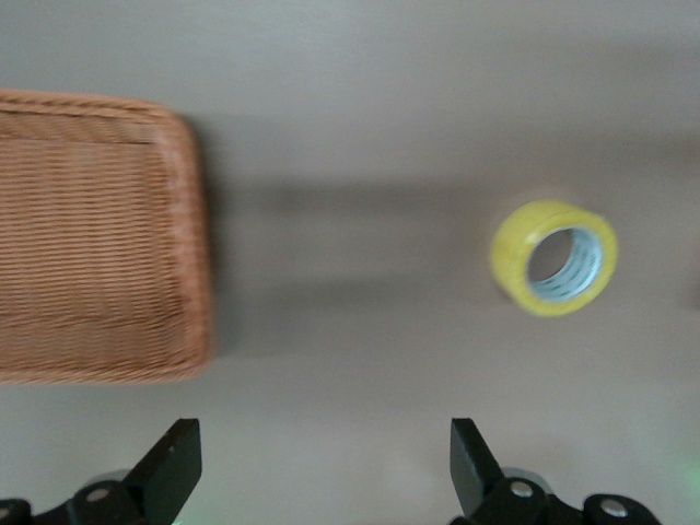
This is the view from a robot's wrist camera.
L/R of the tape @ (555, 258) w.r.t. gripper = right
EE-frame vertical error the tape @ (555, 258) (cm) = up 4.6
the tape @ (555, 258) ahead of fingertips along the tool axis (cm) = 29.2
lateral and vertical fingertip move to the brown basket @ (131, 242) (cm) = left 19.6, up 6.5
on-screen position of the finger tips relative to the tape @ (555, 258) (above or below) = below
